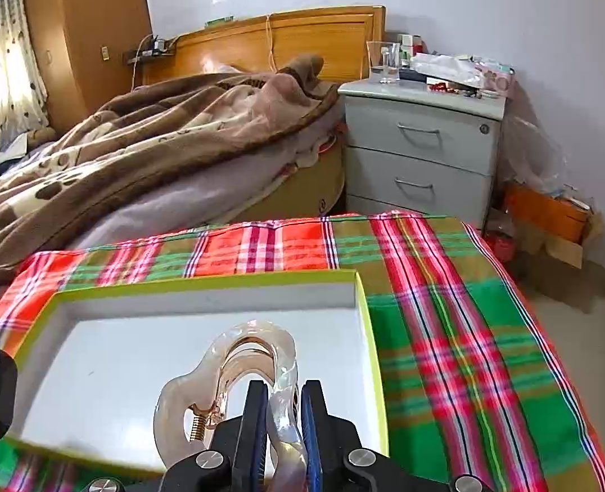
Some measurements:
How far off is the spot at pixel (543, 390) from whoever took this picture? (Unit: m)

0.188 m

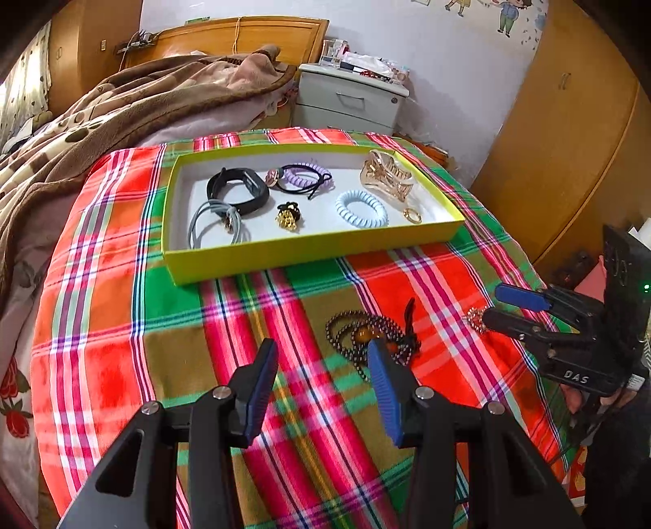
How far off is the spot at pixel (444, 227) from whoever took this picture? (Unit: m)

0.225 m

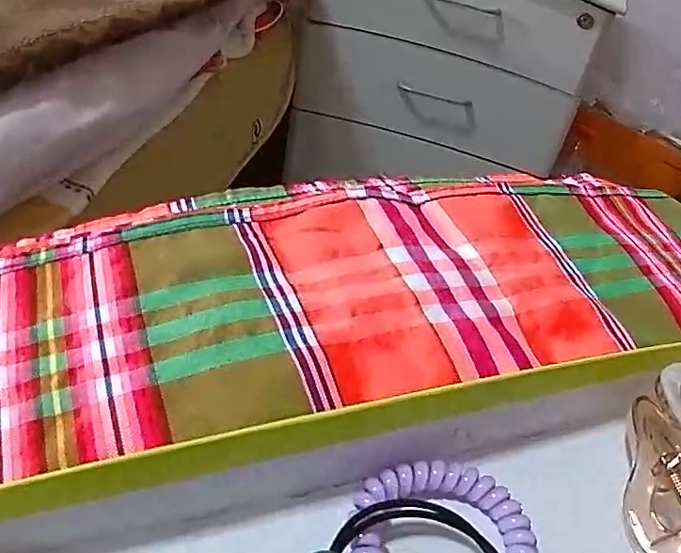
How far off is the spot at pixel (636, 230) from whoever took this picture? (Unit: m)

0.299 m

